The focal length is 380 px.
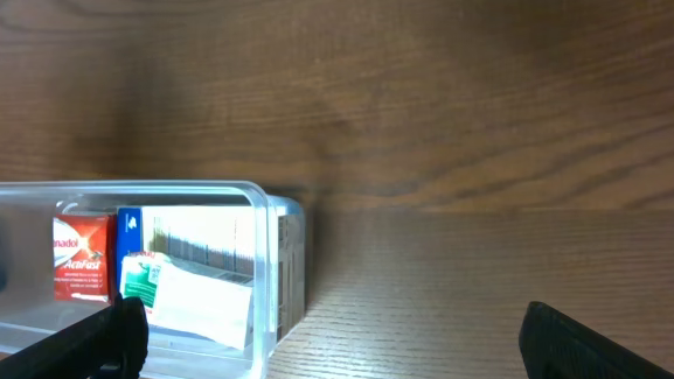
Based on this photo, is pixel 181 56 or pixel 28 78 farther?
pixel 28 78

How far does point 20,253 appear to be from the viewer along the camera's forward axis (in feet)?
1.389

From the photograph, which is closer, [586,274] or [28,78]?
[586,274]

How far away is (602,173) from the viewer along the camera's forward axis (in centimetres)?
26.5

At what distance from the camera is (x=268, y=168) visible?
0.339m

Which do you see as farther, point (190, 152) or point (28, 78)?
point (28, 78)

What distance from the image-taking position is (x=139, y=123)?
0.382m

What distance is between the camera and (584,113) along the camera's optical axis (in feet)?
0.884

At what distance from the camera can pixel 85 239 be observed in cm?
32.5

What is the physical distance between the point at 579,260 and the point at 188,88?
14.31 inches

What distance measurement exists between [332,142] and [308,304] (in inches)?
5.50

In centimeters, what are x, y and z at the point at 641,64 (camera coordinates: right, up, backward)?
(21.0, 8.6, -26.1)

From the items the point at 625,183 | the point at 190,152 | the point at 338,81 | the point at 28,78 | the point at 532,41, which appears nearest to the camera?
the point at 625,183

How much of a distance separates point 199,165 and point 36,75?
24.7 centimetres

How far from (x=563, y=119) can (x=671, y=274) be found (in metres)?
0.124

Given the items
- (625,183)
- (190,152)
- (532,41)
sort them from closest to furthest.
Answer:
(625,183) → (532,41) → (190,152)

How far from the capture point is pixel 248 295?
279 millimetres

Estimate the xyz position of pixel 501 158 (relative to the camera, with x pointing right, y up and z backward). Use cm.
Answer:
(12.3, 2.4, -28.4)

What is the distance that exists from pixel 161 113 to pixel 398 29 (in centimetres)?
24.1

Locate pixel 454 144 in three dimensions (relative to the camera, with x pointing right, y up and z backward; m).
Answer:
(0.091, 0.035, -0.294)

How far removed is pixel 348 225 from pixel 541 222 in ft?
0.475

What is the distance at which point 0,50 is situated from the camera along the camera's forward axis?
1.461ft

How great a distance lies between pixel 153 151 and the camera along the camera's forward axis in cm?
37.6
